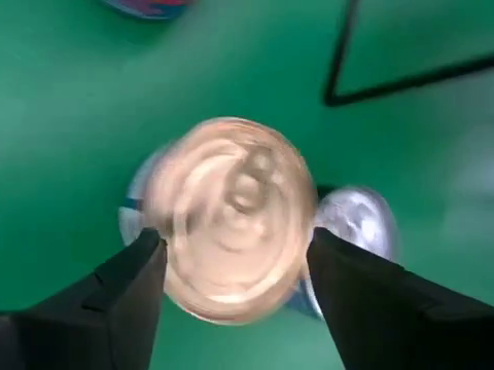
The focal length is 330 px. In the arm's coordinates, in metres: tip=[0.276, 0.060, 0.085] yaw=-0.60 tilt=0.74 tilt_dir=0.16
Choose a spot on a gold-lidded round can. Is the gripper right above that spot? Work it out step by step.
Gold-lidded round can: pixel (233, 231)
Where the gripper would land: (201, 244)
Error right in the picture ≈ 0.014 m
Error up in the picture ≈ 0.004 m
Picture right, in the arm's axes = (cos(yaw), sin(yaw)) = (cos(-0.60), sin(-0.60)) = (0.825, -0.565)
Picture up, in the arm's axes = (-sin(yaw), cos(yaw)) = (0.565, 0.825)
Move = error right * picture right + error up * picture up = 0.014 * (0.825, -0.565) + 0.004 * (0.565, 0.825) = (0.014, -0.005) m
New position = tip + move = (0.276, 0.060) + (0.014, -0.005) = (0.290, 0.055) m
Length of the move = sqrt(0.014^2 + (-0.005)^2) = 0.015 m
Lined up (within 0.02 m)? 0.015 < 0.02, so yes
